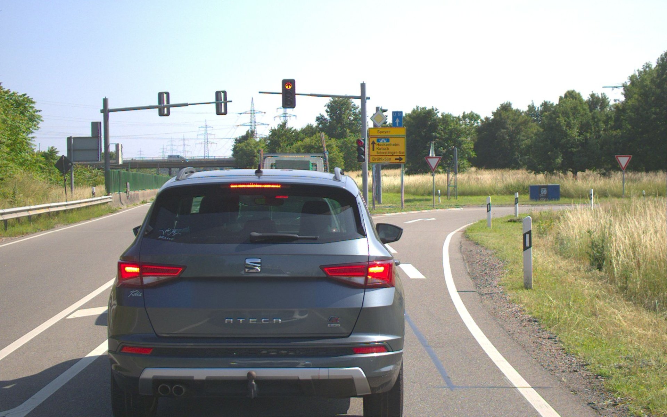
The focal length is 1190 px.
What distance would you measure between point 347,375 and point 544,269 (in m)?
13.4

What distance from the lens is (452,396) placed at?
8566mm

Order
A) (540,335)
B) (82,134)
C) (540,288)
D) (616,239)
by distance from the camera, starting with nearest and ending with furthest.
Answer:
(540,335) < (540,288) < (616,239) < (82,134)

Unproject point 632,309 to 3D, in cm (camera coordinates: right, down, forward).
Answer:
(381, 132, 1505)

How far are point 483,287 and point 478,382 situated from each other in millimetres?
8428

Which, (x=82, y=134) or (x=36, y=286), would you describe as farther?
(x=82, y=134)

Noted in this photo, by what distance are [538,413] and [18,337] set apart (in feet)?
18.9

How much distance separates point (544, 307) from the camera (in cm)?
1474

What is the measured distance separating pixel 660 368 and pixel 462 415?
8.57 feet

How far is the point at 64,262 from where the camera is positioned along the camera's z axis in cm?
2213

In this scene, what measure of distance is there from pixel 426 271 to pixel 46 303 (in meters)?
7.38

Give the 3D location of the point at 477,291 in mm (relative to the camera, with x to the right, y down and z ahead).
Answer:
(2077, 1239, 16961)

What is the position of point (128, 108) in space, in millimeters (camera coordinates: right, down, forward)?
(-11520, -5412, 67724)

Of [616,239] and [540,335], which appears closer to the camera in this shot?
[540,335]

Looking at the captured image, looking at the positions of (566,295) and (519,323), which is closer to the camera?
(519,323)

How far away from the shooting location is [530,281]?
60.3 ft

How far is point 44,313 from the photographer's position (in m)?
13.7

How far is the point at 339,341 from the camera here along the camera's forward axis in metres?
6.61

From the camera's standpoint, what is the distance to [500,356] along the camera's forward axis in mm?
10583

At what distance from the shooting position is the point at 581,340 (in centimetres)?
1183

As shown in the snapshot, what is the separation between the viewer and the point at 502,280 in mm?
19289

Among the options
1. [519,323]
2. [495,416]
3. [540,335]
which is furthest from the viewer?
[519,323]

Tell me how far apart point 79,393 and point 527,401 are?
3227 millimetres
